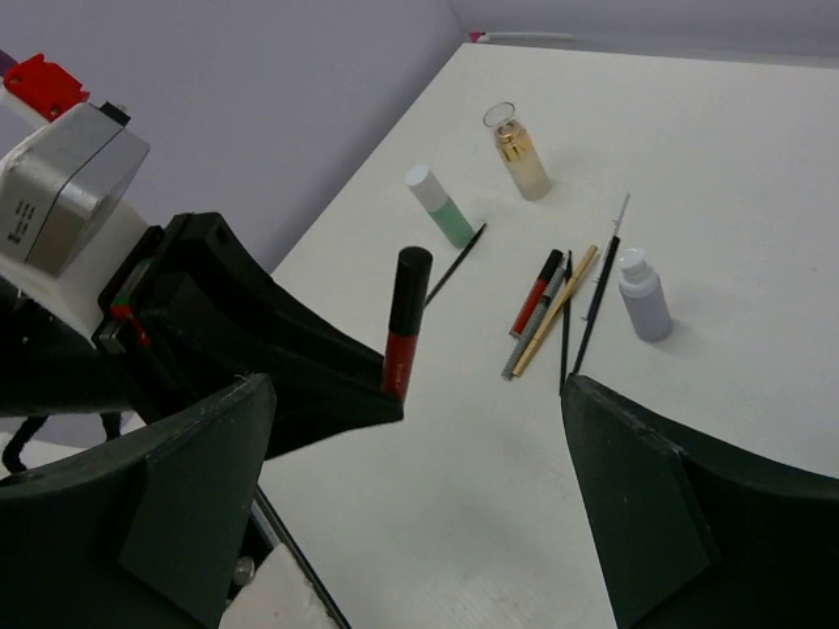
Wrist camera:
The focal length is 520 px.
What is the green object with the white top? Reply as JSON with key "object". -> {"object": "bottle"}
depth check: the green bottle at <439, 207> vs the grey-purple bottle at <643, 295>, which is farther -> The green bottle.
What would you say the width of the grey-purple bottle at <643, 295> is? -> 3.0 cm.
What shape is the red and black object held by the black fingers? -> A long, thin cylinder
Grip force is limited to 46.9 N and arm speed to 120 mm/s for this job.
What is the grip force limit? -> The grip force limit is 46.9 N.
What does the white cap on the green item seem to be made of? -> Plastic
